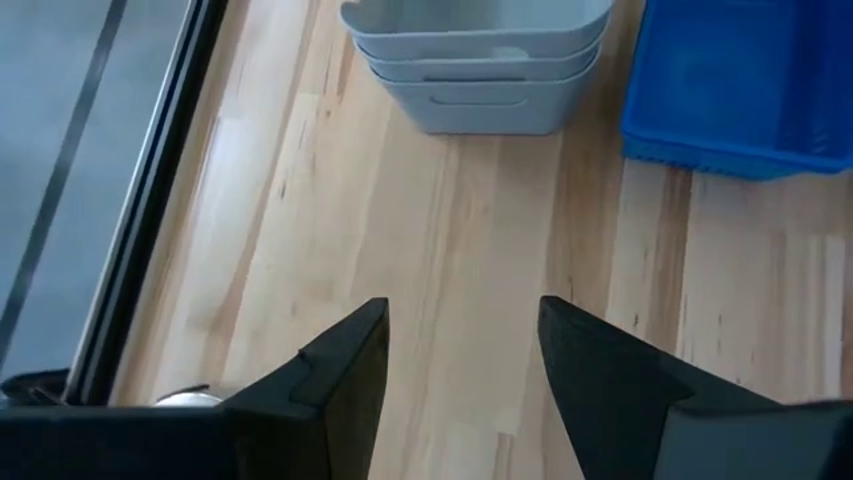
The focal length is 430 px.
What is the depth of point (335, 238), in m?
0.331
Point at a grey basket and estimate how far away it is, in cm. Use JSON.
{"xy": [451, 107], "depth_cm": 28.0}
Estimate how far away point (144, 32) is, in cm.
174.1
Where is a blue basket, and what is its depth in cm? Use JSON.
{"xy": [739, 104], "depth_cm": 29.0}
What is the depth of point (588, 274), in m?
0.290
